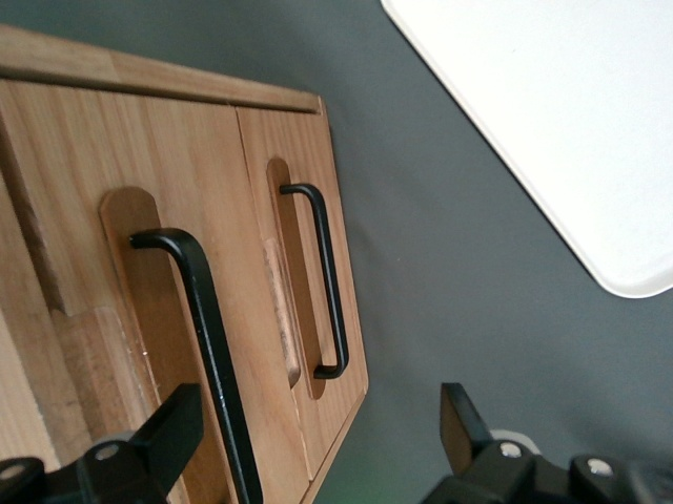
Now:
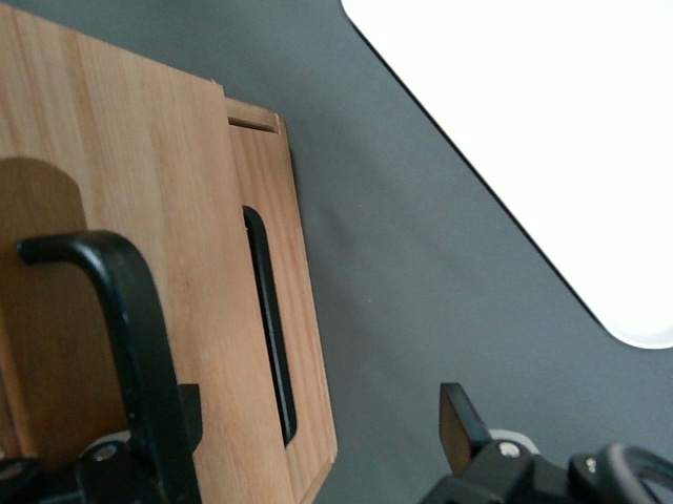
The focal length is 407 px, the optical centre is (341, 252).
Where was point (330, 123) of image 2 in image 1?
[366, 105]
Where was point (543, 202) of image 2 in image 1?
[550, 176]
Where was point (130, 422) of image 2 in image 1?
on the gripper
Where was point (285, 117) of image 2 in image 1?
[326, 98]
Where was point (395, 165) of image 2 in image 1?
[424, 143]
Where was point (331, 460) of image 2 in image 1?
[364, 392]
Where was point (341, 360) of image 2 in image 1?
[372, 310]
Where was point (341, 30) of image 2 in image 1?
[377, 22]
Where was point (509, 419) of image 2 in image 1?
[514, 357]
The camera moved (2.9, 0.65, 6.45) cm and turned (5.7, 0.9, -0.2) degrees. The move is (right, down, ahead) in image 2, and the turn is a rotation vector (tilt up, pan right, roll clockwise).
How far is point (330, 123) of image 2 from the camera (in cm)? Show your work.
Match in image 1: (366, 105)
Lens distortion: small
Without the rotation = (366, 105) rotated by (-5.7, -0.9, 0.2) degrees = (359, 150)
Disparity in x = 359 - 330 = 29 px
Pixels from centre = 359 - 341 = 18 px
Depth = (focal length × move right - pixels from centre × move ahead) / disparity = (407 × 2.9 - 18 × 6.45) / 29 = (1180.3 - 116.1) / 29 = 1064.2 / 29 = 36.7 cm
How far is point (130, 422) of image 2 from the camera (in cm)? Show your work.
Match in image 1: it moves with the camera, so can't triangulate
Depth by eye ≈ 10.1 cm
